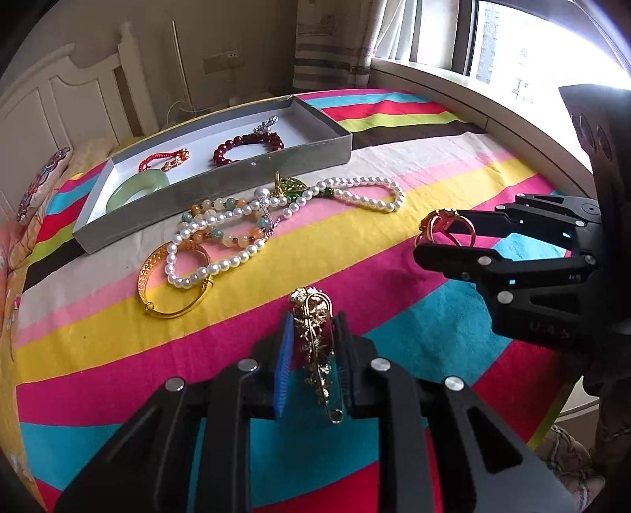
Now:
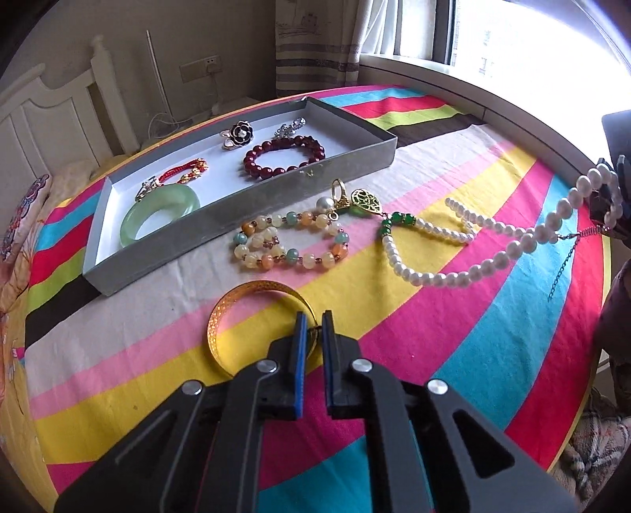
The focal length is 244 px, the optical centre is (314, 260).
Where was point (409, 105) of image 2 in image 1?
[405, 109]
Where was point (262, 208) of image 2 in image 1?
[212, 193]
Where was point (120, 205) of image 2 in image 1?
[116, 183]
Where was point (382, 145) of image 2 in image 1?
[333, 141]
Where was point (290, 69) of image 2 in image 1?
[306, 68]
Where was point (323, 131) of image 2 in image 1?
[298, 129]
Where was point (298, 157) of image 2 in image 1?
[260, 151]
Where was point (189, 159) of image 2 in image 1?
[178, 148]
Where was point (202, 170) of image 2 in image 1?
[183, 159]
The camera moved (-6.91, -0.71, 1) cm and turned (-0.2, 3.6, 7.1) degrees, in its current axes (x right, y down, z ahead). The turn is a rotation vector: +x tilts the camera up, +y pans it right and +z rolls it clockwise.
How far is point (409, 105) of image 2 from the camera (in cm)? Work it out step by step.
In image 1: (405, 109)
Lens distortion: too large to triangulate
Depth by eye ≈ 35.6 cm
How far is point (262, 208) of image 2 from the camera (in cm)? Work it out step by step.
In image 1: (212, 193)
Lens distortion: too large to triangulate
Depth by eye ≈ 17.5 cm
